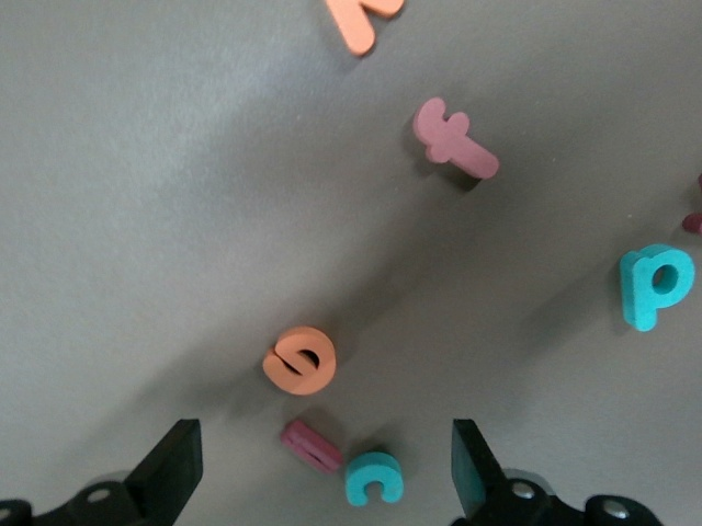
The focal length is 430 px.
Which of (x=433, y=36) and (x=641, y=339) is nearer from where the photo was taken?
(x=433, y=36)

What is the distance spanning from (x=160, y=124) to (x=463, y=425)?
0.465ft

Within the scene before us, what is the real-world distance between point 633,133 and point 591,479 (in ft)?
0.50

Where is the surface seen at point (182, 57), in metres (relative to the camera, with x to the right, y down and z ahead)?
(-0.055, -0.067, 0.134)

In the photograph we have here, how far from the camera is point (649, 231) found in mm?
162

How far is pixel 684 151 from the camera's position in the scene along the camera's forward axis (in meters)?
0.15

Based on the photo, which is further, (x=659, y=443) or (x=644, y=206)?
(x=659, y=443)

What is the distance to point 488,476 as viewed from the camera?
0.11 meters

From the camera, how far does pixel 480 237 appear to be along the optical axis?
15.8 centimetres

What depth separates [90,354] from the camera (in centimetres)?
16.0

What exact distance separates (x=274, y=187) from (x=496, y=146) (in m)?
0.08

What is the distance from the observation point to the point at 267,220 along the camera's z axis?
15.1 centimetres

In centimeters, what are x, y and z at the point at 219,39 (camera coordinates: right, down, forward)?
(-4.3, -7.2, 13.4)

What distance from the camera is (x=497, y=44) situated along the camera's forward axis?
13.9 cm

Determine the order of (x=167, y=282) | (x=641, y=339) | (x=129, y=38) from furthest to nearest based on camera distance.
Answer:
(x=641, y=339) > (x=167, y=282) > (x=129, y=38)

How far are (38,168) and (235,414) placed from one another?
113 mm

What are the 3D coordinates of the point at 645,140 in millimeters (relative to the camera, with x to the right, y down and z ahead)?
(105, -46, 152)

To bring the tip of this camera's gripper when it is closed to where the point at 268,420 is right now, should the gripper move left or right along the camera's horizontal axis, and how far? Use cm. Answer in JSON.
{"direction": "left", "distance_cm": 2.5}

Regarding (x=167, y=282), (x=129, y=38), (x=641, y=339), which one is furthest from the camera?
(x=641, y=339)

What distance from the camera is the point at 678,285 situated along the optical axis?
16.1 centimetres

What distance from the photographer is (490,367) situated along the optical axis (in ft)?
0.57

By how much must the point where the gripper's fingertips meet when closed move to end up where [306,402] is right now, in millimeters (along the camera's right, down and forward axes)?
(-9, -7, 8)

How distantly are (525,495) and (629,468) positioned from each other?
13.1 centimetres

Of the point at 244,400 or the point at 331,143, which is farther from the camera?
the point at 244,400

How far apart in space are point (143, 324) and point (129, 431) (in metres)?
0.05

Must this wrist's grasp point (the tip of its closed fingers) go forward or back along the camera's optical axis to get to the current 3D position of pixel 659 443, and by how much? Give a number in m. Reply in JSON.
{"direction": "forward", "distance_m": 0.026}

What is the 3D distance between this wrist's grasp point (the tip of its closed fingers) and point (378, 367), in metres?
0.03
